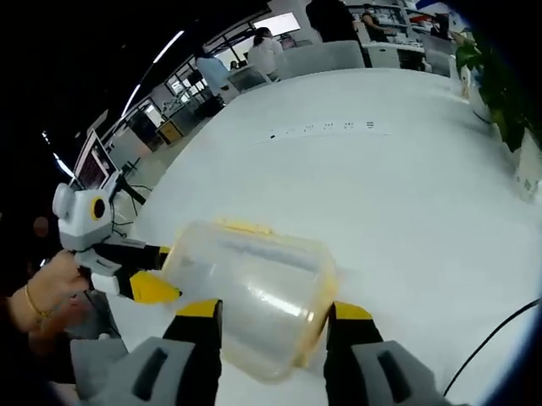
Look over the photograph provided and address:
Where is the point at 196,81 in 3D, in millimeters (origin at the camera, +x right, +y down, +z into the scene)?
(-1884, -3418, 3227)

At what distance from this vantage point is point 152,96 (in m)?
3.406

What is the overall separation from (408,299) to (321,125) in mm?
337

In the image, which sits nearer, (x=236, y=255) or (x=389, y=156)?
(x=236, y=255)

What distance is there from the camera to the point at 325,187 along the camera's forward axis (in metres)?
0.233

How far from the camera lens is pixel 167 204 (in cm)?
43.1

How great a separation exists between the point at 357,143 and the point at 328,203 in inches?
5.18

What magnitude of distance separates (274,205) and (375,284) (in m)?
0.168

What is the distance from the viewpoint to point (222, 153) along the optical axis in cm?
43.8

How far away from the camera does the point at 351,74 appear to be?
0.469 meters

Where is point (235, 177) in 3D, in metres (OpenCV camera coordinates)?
(-0.070, -0.078, 0.340)

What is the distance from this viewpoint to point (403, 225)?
15.8 centimetres

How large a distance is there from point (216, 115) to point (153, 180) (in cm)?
277.7

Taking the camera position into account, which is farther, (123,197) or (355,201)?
(123,197)

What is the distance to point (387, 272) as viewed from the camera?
143 mm

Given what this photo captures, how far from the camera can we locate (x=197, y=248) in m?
0.190

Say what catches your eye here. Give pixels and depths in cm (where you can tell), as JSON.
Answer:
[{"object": "strip", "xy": [326, 128], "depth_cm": 30.8}, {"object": "container", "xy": [254, 283]}, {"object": "dark cable", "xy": [492, 335]}]

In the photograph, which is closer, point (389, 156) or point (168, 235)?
point (389, 156)
